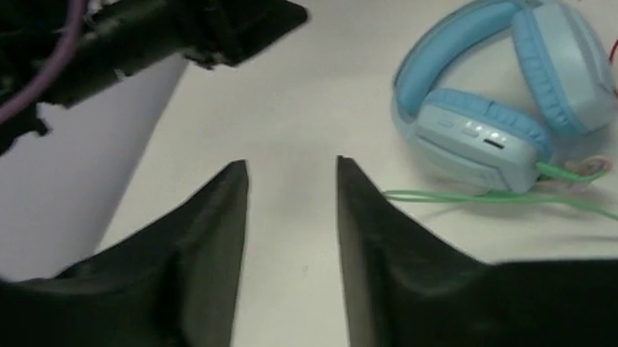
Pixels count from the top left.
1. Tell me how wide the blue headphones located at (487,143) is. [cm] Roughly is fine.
About 16cm
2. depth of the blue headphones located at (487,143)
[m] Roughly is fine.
About 0.38m
